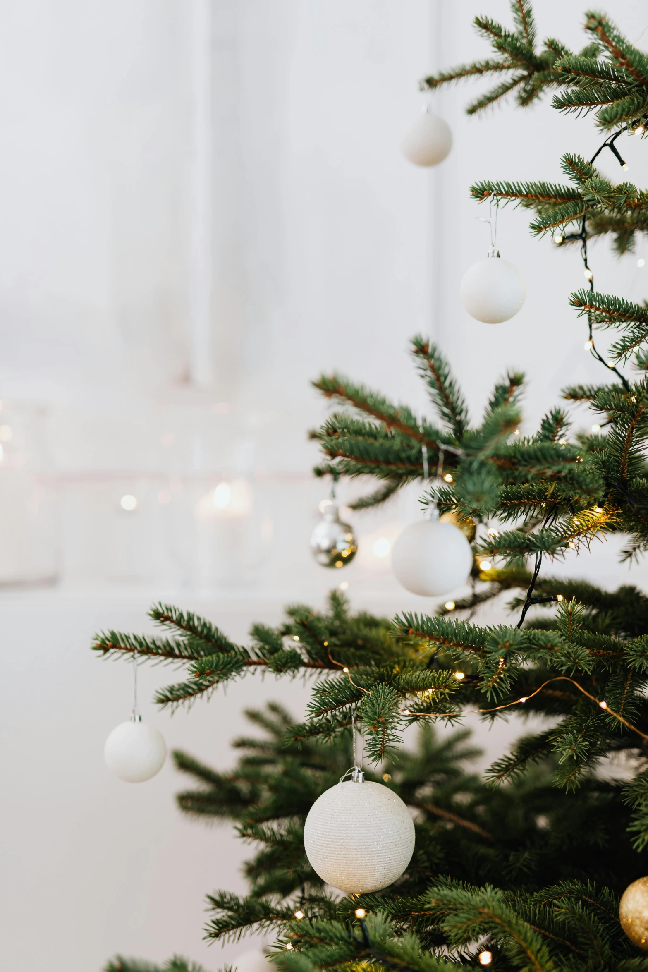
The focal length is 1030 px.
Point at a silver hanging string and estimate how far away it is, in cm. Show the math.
Pixel: (135, 706)
Endpoints: (134, 651), (136, 721)
Size in pixels = sqrt((136 - 134)^2 + (721 - 651)^2) = 70 px
Physical size ≈ 5.5 cm
Depth = focal length * physical size / size in pixels = 1030 * 5.5 / 70 = 80.9 cm
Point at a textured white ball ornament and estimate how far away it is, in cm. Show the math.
Pixel: (359, 837)
Endpoints: (354, 782), (363, 893)
Size in pixels = sqrt((363 - 354)^2 + (893 - 782)^2) = 111 px
Physical size ≈ 7.1 cm
Depth = focal length * physical size / size in pixels = 1030 * 7.1 / 111 = 65.9 cm
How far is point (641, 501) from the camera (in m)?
0.703
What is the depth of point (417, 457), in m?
0.690
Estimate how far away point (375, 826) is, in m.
0.652
